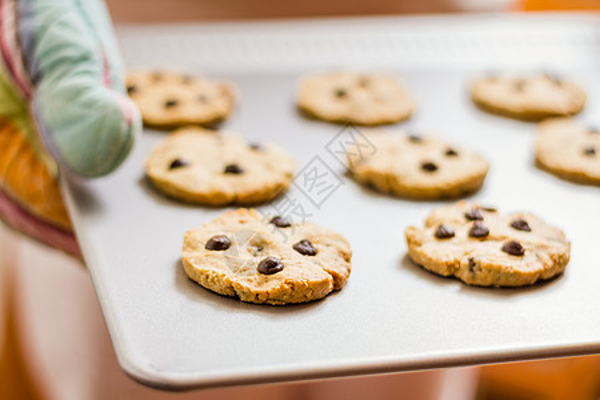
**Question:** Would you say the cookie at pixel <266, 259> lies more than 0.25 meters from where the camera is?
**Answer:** Yes.

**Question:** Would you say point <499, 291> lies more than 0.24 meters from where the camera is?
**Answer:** Yes.

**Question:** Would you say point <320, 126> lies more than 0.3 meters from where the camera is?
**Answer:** Yes.

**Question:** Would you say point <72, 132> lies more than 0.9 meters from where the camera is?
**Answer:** No.

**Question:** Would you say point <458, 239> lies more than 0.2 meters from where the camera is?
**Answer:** Yes.

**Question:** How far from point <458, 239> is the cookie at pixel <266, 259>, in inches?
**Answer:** Estimated: 3.5 inches.

